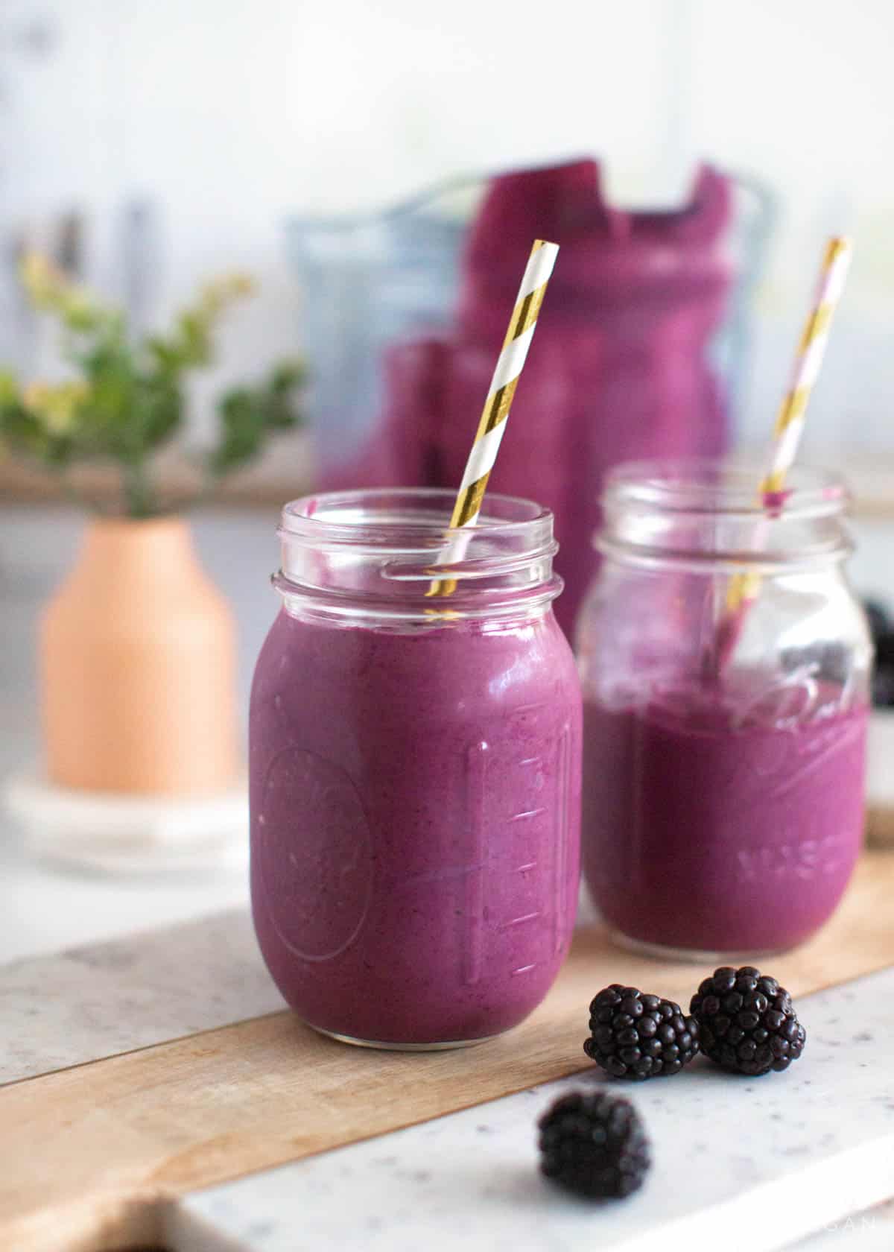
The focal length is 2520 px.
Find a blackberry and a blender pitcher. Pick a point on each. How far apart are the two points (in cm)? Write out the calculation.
Blackberry: pixel (638, 1034), depth ~ 58.7 cm
Blender pitcher: pixel (579, 364), depth ~ 75.6 cm
Difference in the image plane ~ 17.4 cm
Depth difference = 75.6 - 58.7 = 16.9 cm
Total distance = sqrt(difference in the image plane**2 + depth difference**2) = sqrt(17.4**2 + 16.9**2) = 24.3 cm
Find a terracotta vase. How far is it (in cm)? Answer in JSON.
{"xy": [138, 668], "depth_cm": 78.5}
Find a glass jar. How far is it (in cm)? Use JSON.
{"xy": [415, 771], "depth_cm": 58.1}
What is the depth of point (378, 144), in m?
0.893
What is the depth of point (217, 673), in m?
0.804
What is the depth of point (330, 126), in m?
0.896
